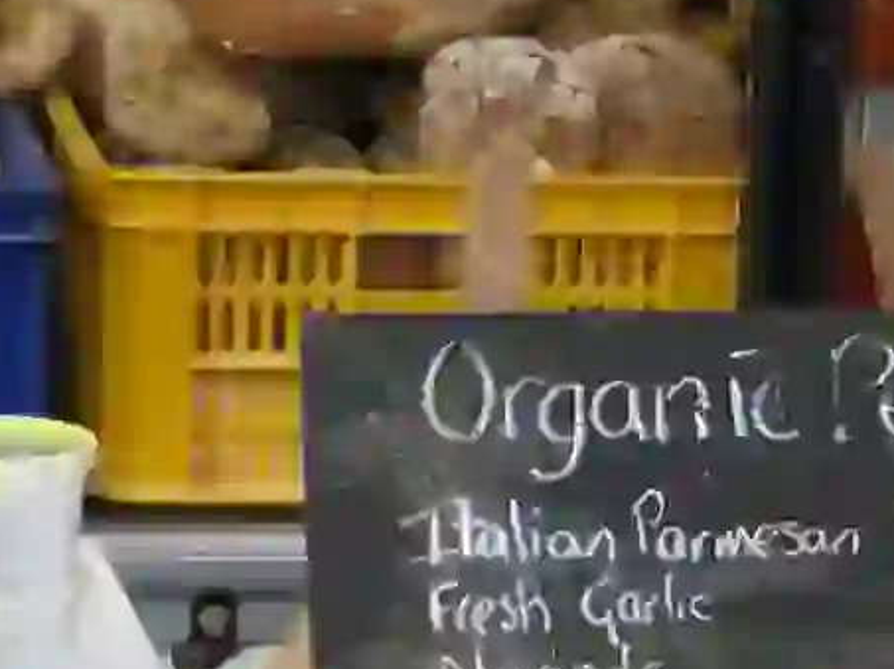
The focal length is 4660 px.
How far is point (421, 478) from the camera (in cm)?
221.2
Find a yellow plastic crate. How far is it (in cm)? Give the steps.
Pixel: (314, 249)
Opposite edges: (74, 342), (733, 212)
Apparent size = sqrt((733 - 74)^2 + (342 - 212)^2) = 672 px
Real size ≈ 46.3 cm
Distance from the camera = focal length * real size / apparent size = 4660 * 46.3 / 672 = 321.1 cm
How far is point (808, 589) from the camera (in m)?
2.249
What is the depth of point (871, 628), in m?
2.254
